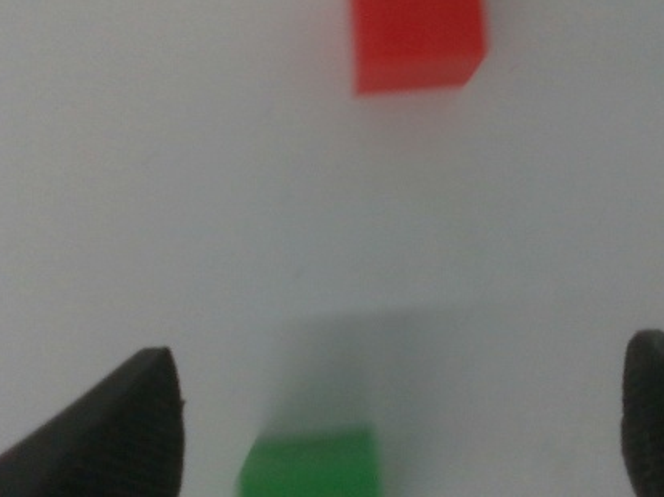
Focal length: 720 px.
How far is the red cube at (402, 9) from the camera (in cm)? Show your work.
Physical span: about 5.0 cm
Opposite edges: (350, 13), (483, 3)
Span in pixels = sqrt((483 - 350)^2 + (13 - 3)^2) = 133 px
Depth = focal length * physical span / span in pixels = 720 * 5.0 / 133 = 27.1 cm
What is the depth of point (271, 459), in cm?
28.3
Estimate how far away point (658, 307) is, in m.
0.32
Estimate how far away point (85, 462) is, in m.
0.08
